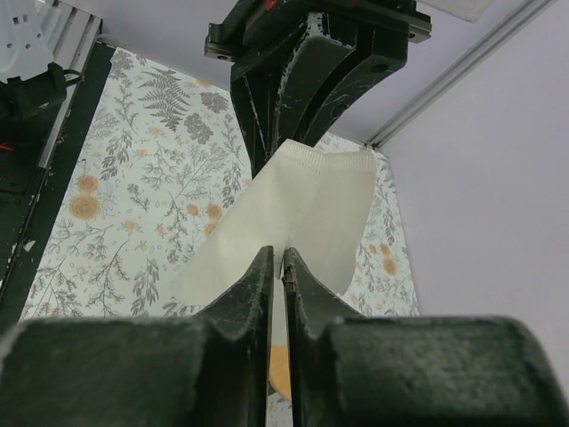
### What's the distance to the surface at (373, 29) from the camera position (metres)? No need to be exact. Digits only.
0.15

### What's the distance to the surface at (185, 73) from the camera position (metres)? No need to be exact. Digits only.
0.73

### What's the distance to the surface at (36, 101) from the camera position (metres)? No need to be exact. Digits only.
0.42

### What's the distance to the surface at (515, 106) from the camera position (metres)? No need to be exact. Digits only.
0.67

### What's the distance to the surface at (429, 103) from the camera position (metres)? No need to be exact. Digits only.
0.86

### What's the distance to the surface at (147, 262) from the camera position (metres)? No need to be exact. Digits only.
0.52

